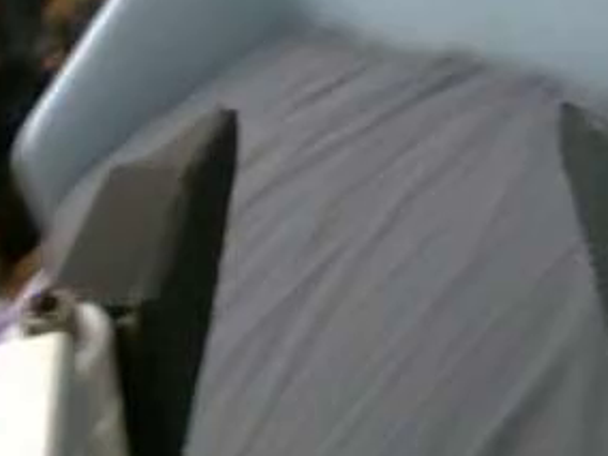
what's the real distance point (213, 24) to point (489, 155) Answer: 83.8 centimeters
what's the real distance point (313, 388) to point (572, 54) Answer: 46.2 centimeters
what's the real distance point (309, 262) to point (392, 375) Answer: 19.2 centimeters
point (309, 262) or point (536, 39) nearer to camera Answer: point (309, 262)
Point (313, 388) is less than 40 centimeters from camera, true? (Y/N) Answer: N
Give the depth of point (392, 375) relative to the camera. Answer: 55.4 centimeters
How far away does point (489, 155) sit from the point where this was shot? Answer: 71.1 centimeters
